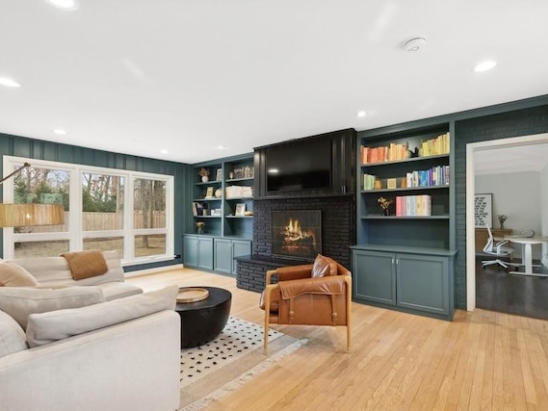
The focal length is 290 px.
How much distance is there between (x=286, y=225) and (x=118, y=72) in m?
3.20

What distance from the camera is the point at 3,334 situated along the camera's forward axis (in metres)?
1.24

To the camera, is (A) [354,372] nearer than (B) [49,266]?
Yes

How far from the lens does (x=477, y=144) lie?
141 inches

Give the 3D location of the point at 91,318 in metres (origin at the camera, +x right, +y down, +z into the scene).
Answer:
(-0.92, 0.57, 1.47)

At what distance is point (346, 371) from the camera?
2292mm

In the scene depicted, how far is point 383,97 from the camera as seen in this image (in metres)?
3.04

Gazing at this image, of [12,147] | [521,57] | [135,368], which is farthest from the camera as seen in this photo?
[12,147]

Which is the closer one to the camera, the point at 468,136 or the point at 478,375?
the point at 478,375

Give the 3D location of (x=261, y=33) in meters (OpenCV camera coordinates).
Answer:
(-0.09, -1.16, 1.96)

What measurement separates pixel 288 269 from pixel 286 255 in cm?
168

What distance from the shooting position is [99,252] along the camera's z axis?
3514mm

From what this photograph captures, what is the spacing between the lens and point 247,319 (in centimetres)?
343

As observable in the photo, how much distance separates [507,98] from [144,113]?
4017 millimetres

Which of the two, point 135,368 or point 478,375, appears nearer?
point 135,368

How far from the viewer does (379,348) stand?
266cm

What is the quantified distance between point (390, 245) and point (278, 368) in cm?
251

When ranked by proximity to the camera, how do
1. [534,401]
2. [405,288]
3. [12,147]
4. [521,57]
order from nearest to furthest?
1. [534,401]
2. [521,57]
3. [405,288]
4. [12,147]

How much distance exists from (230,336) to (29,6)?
2926 millimetres

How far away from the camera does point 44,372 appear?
122 cm

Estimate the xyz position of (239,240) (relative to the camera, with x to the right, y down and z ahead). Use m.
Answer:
(-0.68, 0.68, 5.68)

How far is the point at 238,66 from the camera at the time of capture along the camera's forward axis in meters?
2.41

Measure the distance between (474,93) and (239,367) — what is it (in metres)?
3.41
